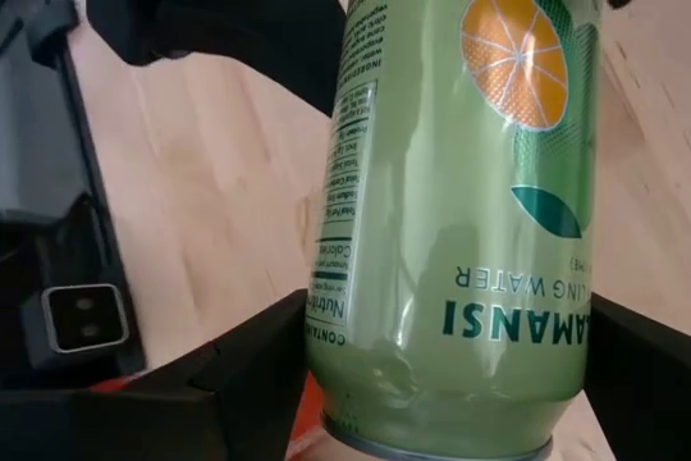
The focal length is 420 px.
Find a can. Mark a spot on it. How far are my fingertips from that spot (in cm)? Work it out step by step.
Where the fingertips would meet: at (445, 304), depth ≈ 10.9 cm
Can: at (449, 301), depth ≈ 7.6 cm
Forward = object depth − fingertip depth = 7.6 − 10.9 = -3.3 cm
Right of the fingertips ≈ -0.2 cm
Down from the fingertips ≈ -0.6 cm
Total distance = √(forward² + right² + down²) = √((-3.3)² + (-0.2)² + (-0.6)²) = 3.4 cm
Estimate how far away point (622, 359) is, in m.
0.080
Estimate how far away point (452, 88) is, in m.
0.082
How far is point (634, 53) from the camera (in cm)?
18.8
